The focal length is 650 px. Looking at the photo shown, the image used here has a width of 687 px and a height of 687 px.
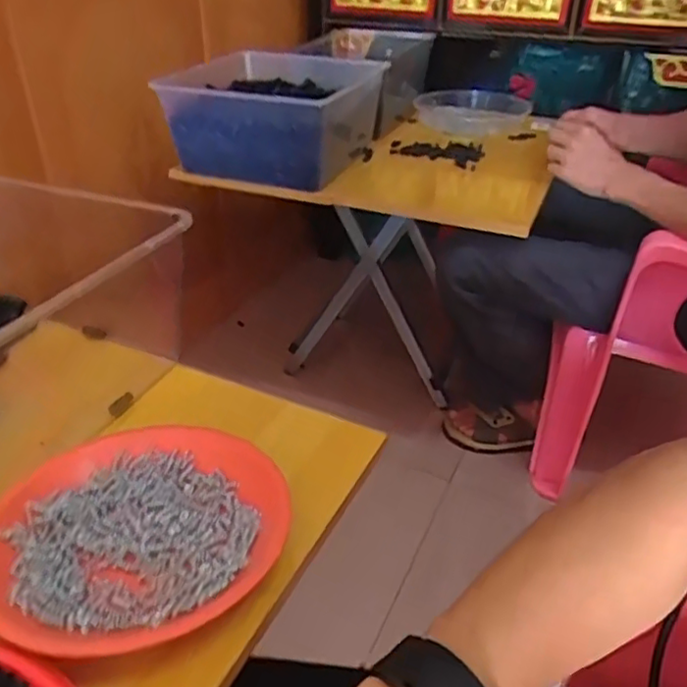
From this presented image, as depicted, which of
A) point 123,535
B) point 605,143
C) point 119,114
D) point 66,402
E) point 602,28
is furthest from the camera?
point 602,28

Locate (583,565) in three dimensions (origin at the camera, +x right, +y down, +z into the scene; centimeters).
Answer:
(11.2, 10.4, 30.1)

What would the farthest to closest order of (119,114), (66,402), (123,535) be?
(119,114) > (66,402) > (123,535)

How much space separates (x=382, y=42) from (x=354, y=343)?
2.128 ft

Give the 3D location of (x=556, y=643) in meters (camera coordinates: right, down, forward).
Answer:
(0.097, 0.136, 0.294)

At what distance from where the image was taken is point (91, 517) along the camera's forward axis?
446mm

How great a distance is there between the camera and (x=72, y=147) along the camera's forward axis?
3.877 ft

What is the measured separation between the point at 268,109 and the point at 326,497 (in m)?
0.653

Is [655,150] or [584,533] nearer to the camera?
[584,533]

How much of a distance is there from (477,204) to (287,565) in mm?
1080

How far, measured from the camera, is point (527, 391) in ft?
3.877

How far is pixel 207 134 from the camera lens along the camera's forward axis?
3.368 ft

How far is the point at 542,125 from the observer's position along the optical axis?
131.5 cm

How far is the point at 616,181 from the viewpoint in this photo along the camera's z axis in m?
0.936

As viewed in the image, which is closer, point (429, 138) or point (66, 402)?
point (66, 402)

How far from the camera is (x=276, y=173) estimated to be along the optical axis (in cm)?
104.5

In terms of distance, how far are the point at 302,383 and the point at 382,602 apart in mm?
540

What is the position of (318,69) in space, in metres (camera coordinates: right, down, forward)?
(-0.047, -0.512, 1.208)

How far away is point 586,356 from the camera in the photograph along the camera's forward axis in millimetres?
1117

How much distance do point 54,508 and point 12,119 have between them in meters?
0.738

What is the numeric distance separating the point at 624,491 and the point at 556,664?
0.286ft

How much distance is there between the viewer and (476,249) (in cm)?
95.4

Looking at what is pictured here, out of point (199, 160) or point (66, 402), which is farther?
point (199, 160)
